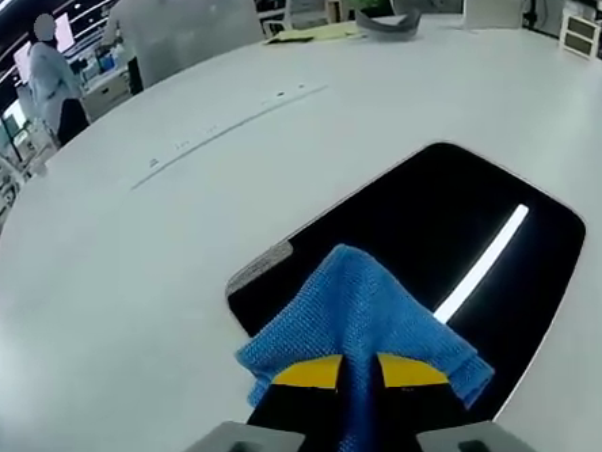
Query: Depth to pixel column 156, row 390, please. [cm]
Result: 13.9 centimetres
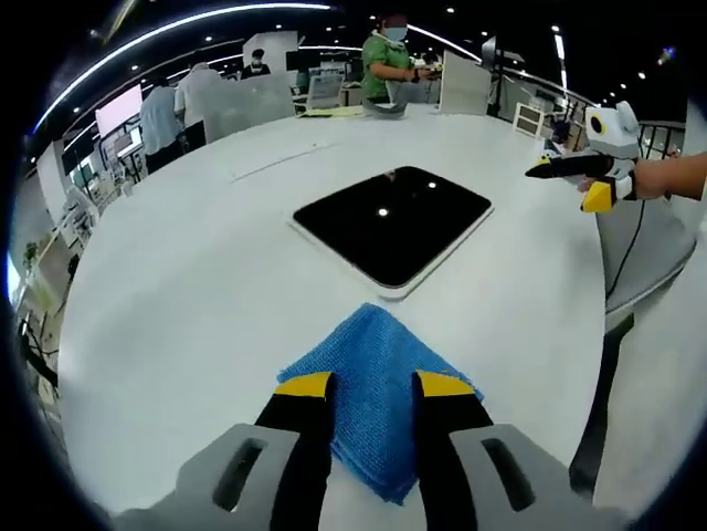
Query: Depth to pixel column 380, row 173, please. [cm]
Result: 35.4 centimetres
